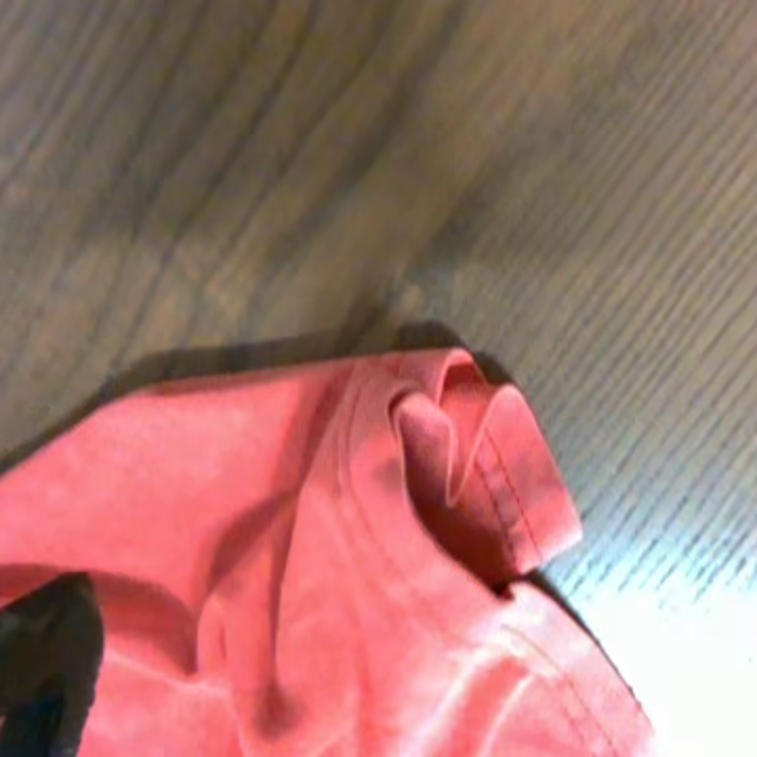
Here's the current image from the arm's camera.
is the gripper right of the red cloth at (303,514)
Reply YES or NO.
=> YES
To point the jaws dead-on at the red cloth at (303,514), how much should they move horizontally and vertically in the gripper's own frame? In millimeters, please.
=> 32 millimeters left, then 35 millimeters down
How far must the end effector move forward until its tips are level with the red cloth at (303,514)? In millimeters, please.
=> 74 millimeters
